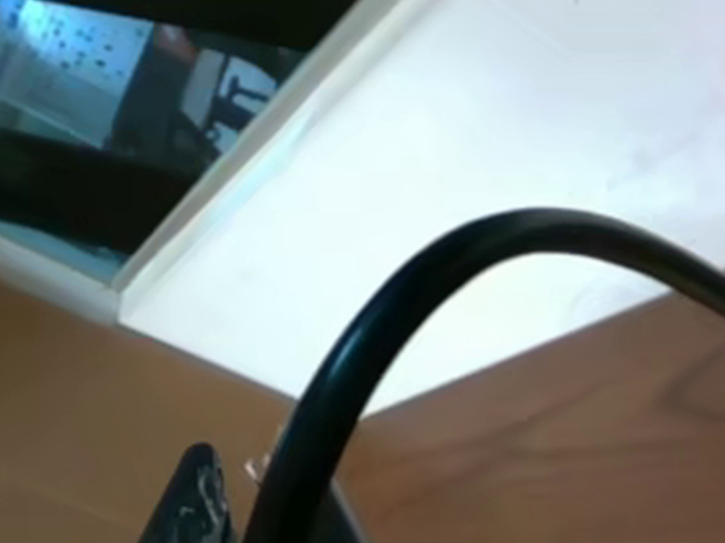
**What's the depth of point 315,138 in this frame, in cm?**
Around 70.7 centimeters

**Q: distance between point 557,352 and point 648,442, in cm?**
Around 15.7 centimeters

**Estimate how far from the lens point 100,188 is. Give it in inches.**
Around 34.3 inches

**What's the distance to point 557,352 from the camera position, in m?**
Around 0.879 meters

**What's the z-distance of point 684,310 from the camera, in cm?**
Around 76.7 centimeters

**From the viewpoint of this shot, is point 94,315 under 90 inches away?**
Yes

